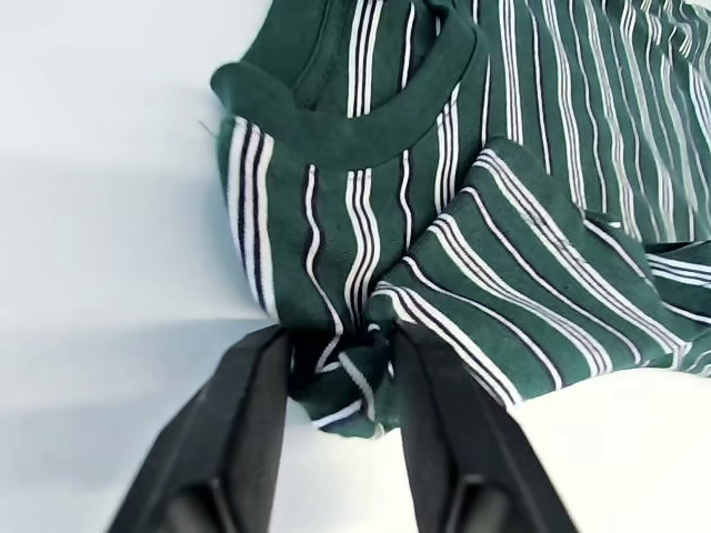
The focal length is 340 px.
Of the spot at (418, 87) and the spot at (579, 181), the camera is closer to the spot at (418, 87).
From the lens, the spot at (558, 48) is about 8 in away.
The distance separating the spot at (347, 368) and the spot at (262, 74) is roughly 4 in.
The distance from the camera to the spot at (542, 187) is 6 in.
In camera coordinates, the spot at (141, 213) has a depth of 4 in.
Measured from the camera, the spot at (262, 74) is 4 in away.
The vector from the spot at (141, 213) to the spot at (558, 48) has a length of 9 in.
